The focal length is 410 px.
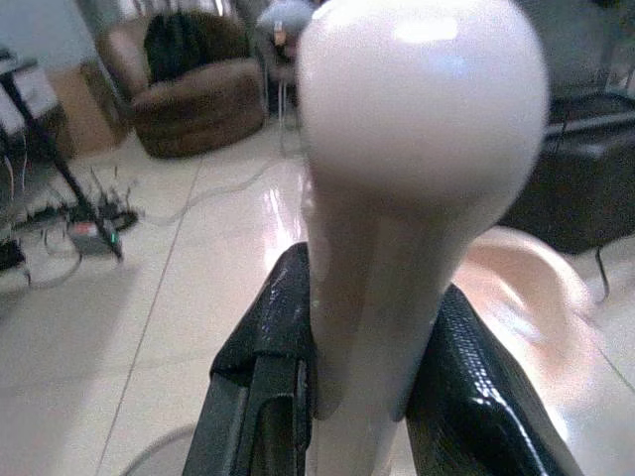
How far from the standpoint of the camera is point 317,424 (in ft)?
0.263

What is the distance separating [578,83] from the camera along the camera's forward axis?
0.899 metres

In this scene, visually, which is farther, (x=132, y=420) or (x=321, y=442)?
(x=132, y=420)

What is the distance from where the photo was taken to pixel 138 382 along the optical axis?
930 millimetres

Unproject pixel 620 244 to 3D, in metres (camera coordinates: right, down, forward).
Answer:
(0.743, 0.010, 0.990)

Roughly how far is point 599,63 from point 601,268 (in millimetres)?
459

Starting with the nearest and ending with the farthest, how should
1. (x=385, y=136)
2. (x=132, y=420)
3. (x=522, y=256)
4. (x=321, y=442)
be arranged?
(x=385, y=136) < (x=321, y=442) < (x=522, y=256) < (x=132, y=420)

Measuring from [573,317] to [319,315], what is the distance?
51.1 cm

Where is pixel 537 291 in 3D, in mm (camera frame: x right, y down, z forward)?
(282, 66, 521)

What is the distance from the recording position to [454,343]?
6.1cm

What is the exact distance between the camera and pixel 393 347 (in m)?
0.061

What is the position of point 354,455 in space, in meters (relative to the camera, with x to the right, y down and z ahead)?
(0.007, 0.046, 0.086)

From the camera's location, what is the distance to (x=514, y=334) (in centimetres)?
52.7

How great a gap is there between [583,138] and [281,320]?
104.6cm

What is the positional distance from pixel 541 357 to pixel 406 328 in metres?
0.526

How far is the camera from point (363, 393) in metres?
0.069

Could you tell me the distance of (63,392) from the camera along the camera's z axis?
942mm

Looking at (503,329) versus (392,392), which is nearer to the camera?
(392,392)

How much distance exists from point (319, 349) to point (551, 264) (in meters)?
0.527

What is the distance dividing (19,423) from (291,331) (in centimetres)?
113.5

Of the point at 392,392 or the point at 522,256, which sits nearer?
the point at 392,392

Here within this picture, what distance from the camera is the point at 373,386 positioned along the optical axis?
67mm

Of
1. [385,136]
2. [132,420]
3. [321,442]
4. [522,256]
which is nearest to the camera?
[385,136]
